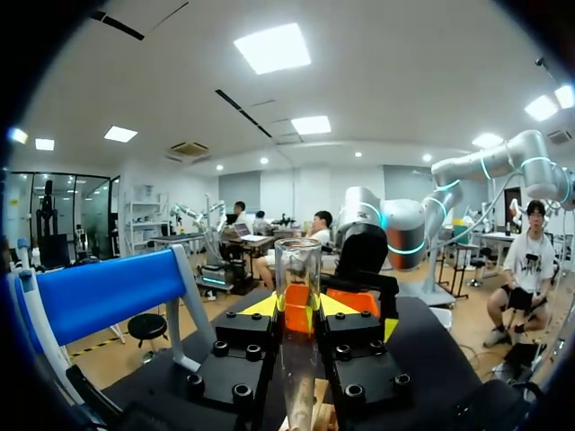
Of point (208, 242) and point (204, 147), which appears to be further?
point (204, 147)

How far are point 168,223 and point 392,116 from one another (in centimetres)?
532.9

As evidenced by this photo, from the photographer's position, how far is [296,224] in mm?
5138

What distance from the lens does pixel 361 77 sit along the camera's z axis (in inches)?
63.36

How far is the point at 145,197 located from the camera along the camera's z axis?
11.331ft

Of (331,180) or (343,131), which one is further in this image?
(331,180)

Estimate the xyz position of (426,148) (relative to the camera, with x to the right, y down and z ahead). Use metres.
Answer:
(2.847, -1.681, 3.252)

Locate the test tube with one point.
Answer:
(297, 259)

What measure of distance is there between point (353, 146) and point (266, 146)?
1.89 m

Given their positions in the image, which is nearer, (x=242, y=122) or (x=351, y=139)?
(x=242, y=122)

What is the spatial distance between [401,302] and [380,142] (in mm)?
3689

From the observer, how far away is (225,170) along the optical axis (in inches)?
215.32

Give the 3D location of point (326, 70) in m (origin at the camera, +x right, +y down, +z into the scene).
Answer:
(0.320, -1.671, 1.545)

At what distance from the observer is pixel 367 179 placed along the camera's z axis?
5019 millimetres

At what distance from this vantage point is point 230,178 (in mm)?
6024

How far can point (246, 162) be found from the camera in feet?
15.67

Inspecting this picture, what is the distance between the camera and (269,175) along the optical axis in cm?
572.9

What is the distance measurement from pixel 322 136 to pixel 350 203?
3.51 m
